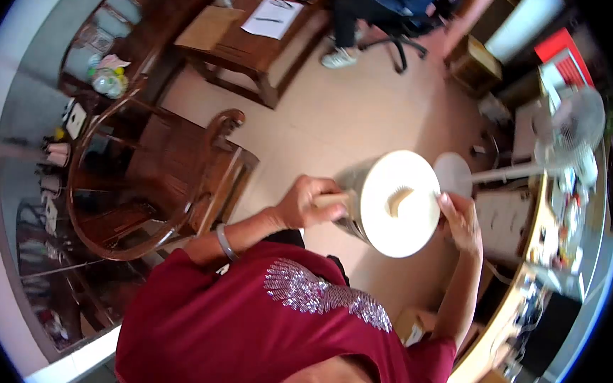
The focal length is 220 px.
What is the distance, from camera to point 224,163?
34.50 inches

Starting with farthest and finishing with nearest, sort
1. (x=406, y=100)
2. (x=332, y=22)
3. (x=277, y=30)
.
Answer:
(x=406, y=100) > (x=332, y=22) > (x=277, y=30)

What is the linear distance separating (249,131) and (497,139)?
1914mm

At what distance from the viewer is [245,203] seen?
4.129 ft

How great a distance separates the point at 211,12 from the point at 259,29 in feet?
1.192

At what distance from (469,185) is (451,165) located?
0.697ft

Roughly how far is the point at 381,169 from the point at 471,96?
1731mm

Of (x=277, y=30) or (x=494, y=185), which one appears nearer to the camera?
(x=277, y=30)

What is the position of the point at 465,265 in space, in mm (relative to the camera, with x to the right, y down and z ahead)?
(262, 122, 270)

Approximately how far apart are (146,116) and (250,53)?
0.674m

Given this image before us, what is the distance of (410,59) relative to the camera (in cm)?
127.4

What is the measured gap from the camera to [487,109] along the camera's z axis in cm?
123.3

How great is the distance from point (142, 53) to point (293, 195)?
1723 mm

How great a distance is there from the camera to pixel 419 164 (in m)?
0.298

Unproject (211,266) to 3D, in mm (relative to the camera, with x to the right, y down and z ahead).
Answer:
(-145, 118, 300)

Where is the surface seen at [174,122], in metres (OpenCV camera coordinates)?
(-0.694, -0.364, 0.954)

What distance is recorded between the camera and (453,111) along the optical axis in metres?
1.310

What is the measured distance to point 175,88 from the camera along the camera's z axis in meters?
1.310

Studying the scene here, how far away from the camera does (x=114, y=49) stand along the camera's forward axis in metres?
0.897

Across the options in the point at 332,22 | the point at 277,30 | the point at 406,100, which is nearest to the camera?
the point at 277,30

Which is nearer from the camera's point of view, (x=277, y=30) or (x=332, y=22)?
(x=277, y=30)

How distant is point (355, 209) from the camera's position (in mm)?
298
